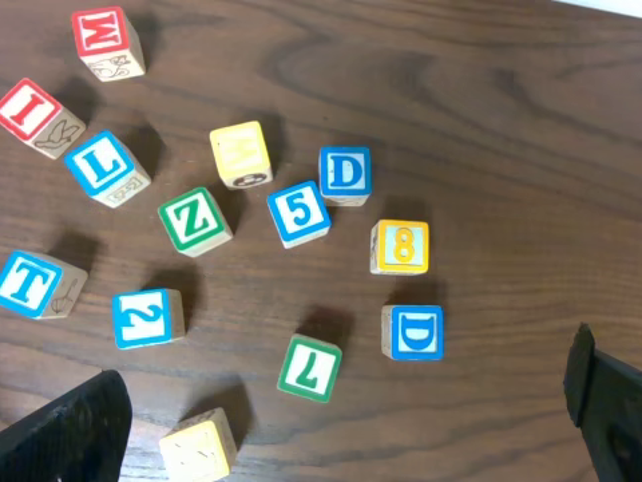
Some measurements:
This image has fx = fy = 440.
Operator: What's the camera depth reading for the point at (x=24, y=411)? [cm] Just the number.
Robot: 26.2
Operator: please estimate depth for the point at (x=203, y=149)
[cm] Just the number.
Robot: 29.0
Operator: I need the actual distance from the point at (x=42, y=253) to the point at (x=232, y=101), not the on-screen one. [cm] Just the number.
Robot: 15.4
